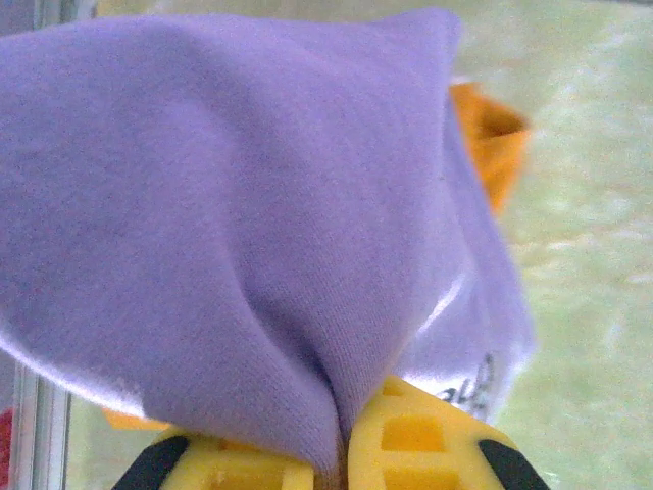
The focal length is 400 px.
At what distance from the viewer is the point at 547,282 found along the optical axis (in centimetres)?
29.9

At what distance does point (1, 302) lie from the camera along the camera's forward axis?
0.058 meters

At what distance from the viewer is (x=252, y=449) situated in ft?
0.197

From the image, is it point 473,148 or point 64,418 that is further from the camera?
point 64,418

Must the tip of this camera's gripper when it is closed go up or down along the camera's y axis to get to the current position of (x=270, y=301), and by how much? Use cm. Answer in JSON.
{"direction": "up", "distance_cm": 2.0}

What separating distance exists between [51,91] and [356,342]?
0.070 meters

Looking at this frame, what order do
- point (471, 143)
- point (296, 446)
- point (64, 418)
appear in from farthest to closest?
point (64, 418) → point (471, 143) → point (296, 446)

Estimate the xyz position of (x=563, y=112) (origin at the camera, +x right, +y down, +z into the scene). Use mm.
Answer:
(178, -99, 298)

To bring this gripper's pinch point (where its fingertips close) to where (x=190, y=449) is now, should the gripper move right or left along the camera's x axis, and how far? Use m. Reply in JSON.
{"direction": "left", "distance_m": 0.022}

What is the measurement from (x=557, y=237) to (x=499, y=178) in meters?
0.104

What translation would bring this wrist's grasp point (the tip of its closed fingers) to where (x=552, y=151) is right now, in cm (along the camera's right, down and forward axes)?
(16.8, -9.9, 20.3)

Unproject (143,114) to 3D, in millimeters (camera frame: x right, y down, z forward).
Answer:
(-33, -24, 72)

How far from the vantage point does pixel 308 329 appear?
6.6 cm

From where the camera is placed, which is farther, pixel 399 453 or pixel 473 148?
pixel 473 148

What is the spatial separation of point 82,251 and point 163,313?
17 millimetres

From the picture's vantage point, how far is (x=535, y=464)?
0.300 metres

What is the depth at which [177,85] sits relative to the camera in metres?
0.076

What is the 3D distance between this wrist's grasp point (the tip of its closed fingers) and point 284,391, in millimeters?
38

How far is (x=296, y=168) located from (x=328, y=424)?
4.4cm

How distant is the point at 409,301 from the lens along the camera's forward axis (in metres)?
0.079

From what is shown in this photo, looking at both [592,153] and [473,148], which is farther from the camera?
[592,153]

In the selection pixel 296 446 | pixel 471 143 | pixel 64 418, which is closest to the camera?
pixel 296 446

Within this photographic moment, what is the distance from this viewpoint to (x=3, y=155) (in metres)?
0.066

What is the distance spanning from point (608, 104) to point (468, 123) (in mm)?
166

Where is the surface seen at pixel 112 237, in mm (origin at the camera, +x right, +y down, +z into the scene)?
(-34, -1, 64)

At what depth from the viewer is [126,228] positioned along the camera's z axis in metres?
0.065
